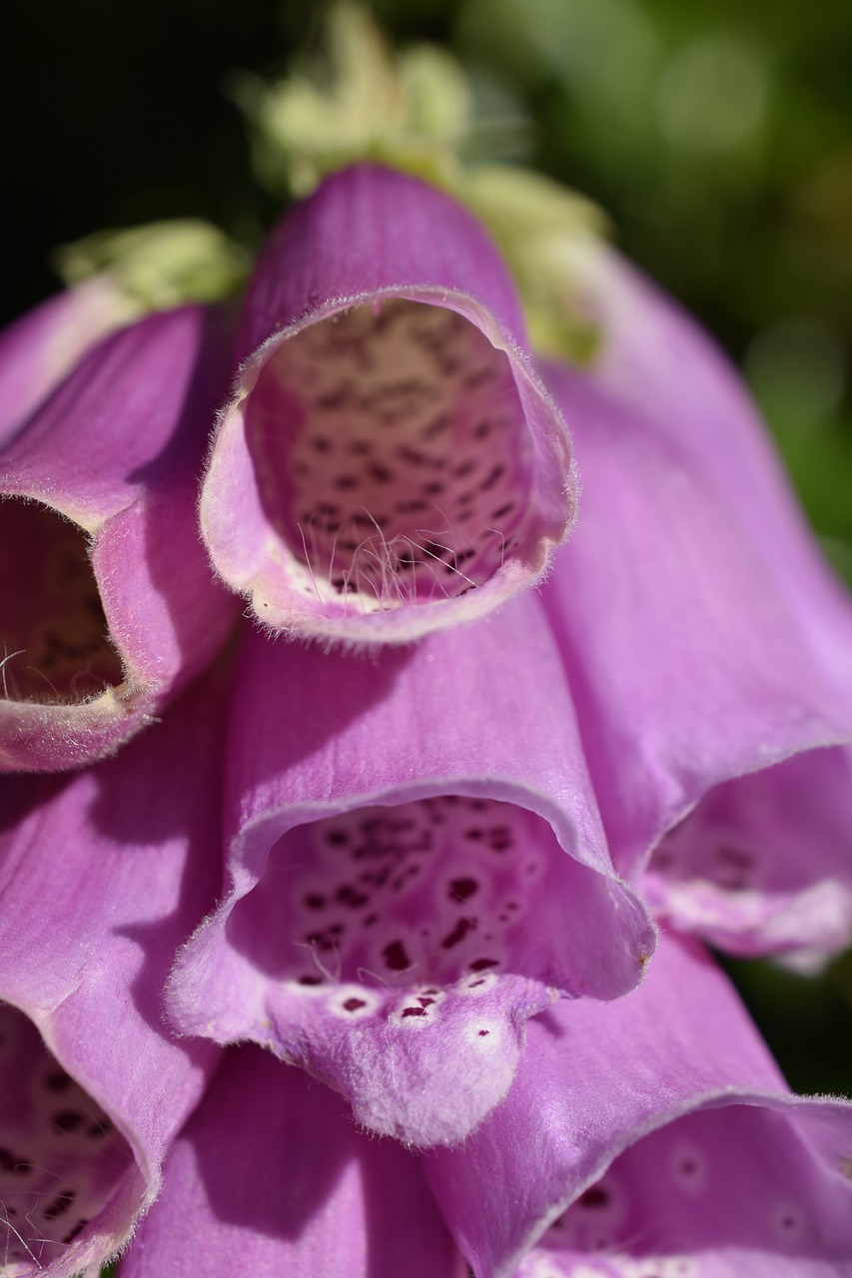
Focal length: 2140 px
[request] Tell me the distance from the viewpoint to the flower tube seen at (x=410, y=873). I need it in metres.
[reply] Roughly 0.127 m.
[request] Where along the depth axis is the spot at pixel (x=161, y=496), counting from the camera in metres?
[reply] Roughly 0.121 m.
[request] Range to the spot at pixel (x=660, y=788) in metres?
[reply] Roughly 0.123 m.
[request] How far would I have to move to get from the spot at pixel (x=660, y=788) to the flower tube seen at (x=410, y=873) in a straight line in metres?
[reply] Roughly 0.016 m.
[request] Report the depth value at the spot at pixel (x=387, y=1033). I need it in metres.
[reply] Roughly 0.116 m.
